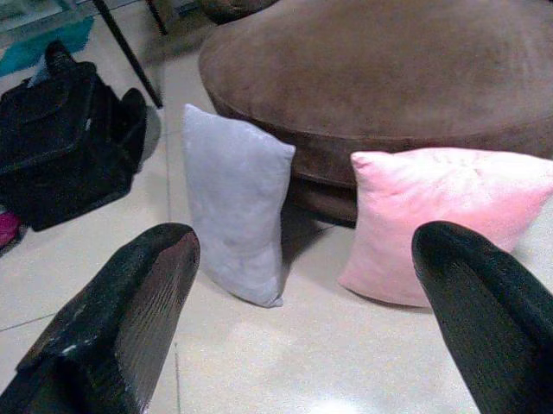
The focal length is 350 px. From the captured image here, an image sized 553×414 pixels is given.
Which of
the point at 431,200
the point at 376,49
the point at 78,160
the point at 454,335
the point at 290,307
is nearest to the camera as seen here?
the point at 454,335

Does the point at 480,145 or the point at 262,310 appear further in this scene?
the point at 262,310

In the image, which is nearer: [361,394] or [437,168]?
[437,168]

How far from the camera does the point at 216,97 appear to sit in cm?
71.1

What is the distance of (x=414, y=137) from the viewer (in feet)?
1.749

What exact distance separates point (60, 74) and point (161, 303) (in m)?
1.382

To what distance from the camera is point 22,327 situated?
912 mm

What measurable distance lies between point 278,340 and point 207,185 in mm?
356

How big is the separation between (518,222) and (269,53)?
489 millimetres

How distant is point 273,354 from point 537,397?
0.722m

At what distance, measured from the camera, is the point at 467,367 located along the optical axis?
8.1 cm

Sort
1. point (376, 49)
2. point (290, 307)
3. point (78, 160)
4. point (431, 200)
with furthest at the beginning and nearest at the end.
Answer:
point (78, 160), point (290, 307), point (376, 49), point (431, 200)

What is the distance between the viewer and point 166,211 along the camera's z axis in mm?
1029

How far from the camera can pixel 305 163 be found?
0.667 metres

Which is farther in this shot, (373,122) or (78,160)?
(78,160)

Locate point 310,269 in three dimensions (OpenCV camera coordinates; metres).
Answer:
(0.078, 0.143, 0.822)

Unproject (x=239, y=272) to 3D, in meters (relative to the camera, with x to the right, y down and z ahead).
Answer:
(-0.076, 0.133, 0.729)

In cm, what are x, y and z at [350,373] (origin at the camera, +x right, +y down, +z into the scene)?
(14.0, 31.4, 67.2)

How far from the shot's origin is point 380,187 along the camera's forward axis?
1.606 ft

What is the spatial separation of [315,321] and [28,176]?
0.835 meters

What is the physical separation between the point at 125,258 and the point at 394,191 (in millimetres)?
451

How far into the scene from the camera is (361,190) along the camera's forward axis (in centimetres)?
52.0

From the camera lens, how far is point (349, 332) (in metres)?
0.715
